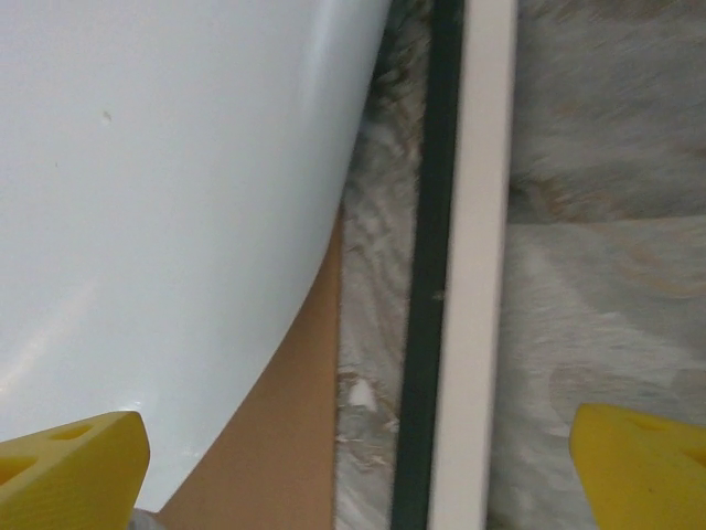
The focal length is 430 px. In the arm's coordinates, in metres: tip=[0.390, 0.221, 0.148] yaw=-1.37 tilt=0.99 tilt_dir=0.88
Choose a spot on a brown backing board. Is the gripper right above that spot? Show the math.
Brown backing board: pixel (263, 475)
Going straight down, the gripper lands at: (567, 401)
Error right in the picture ≈ -0.221 m
Error up in the picture ≈ -0.054 m
Picture right, in the arm's axes = (cos(yaw), sin(yaw)) = (cos(-1.37), sin(-1.37)) = (0.199, -0.980)
Picture up, in the arm's axes = (-sin(yaw), cos(yaw)) = (0.980, 0.199)
Move = error right · picture right + error up · picture up = -0.221 · (0.199, -0.980) + (-0.054) · (0.980, 0.199) = (-0.097, 0.206) m
New position = tip + move = (0.390, 0.221) + (-0.097, 0.206) = (0.293, 0.427) m
Distance to move = √((-0.097)² + 0.206²) = 0.228 m
Lined up (within 0.02 m)? 0.228 ≥ 0.02, so no
